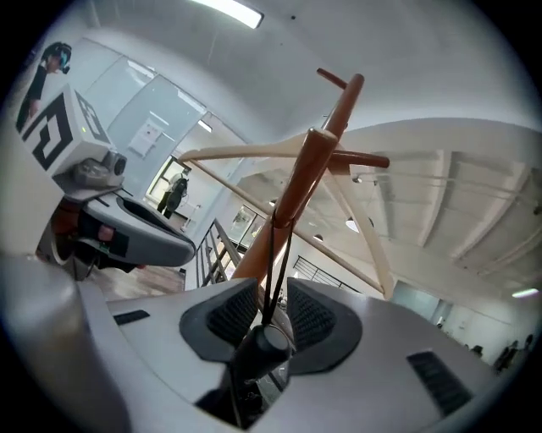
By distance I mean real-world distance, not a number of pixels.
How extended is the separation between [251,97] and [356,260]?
7.527 metres

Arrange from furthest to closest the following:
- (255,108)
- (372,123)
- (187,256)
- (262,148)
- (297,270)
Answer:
1. (297,270)
2. (255,108)
3. (372,123)
4. (262,148)
5. (187,256)

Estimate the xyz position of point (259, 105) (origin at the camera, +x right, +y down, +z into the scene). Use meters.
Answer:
(-0.267, -2.378, 2.258)

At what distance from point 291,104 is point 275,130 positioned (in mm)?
813

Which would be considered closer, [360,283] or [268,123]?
[268,123]

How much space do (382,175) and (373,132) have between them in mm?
2372

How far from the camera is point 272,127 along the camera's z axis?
251.5 cm

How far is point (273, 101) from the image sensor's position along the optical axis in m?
2.322

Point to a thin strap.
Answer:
(282, 267)

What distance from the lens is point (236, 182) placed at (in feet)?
7.811

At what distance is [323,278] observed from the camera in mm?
6439

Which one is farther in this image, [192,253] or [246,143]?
[246,143]

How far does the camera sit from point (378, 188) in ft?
9.130

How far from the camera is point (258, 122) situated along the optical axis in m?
2.358

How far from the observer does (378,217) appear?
149.89 inches

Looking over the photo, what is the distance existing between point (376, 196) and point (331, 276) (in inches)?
194.13

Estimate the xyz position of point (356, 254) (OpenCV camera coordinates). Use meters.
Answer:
(4.230, 1.954, 5.538)

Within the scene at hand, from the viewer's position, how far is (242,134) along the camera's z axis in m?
2.271
